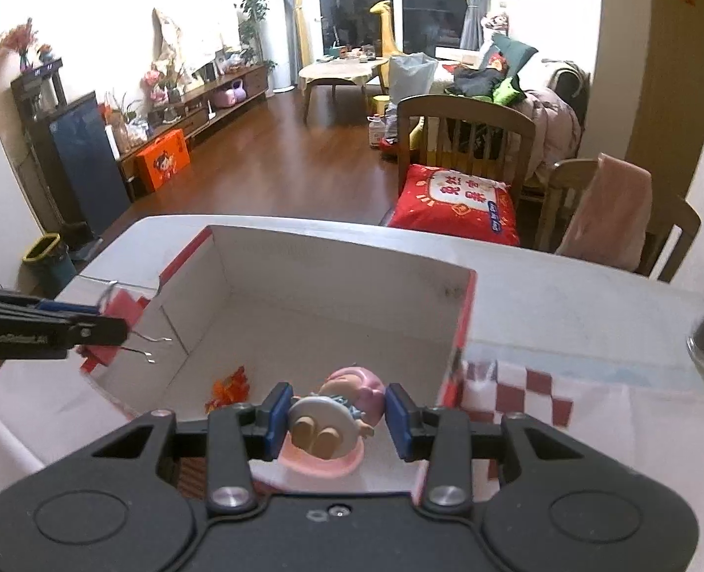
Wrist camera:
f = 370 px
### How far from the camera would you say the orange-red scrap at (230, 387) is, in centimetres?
Its depth is about 33.0 centimetres.

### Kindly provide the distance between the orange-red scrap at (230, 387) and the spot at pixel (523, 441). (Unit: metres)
Just about 0.307 metres.

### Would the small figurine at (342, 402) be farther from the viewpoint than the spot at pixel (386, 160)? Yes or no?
No

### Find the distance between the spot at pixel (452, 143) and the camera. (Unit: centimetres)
Maybe 157.3 centimetres.

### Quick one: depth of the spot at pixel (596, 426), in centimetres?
It's roughly 28.9 centimetres from the lens.

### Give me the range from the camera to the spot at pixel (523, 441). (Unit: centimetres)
The depth is 7.3 centimetres.

